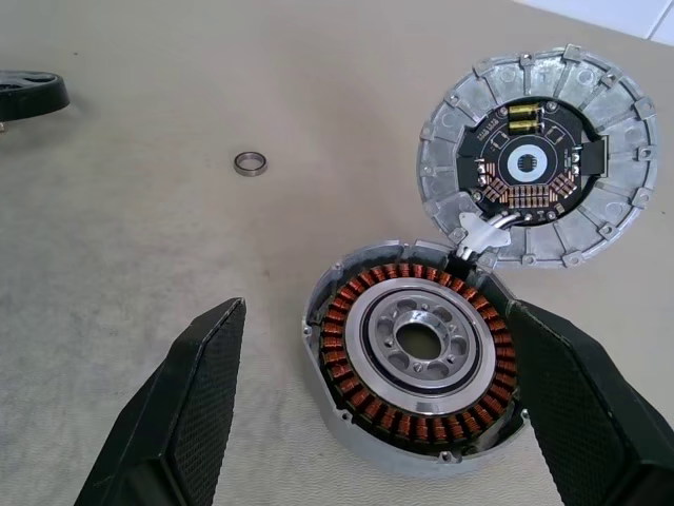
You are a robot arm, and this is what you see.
pixel [467, 108] → the motor housing at pixel [418, 363] length (cm) ... 10
camera range to pixel [268, 166] (cm) ... 25
d(pixel [422, 263], pixel [134, 187]) (cm) ... 16
